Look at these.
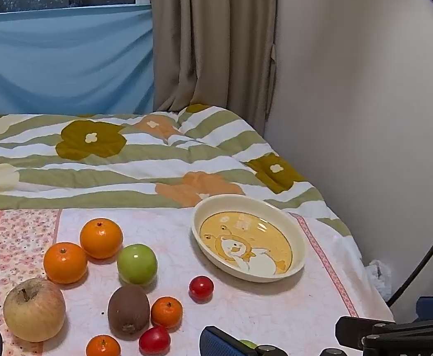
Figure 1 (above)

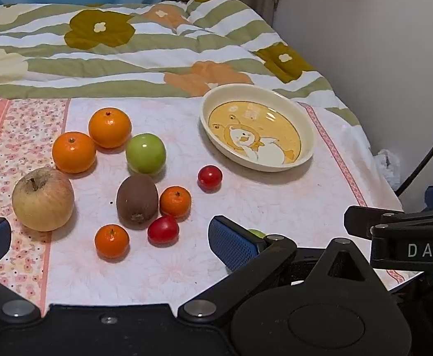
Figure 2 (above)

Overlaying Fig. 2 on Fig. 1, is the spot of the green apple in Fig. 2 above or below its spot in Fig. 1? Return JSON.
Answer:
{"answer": "above"}
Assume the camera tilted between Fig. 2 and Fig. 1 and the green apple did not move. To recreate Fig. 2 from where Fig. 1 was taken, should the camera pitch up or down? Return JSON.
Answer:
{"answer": "down"}
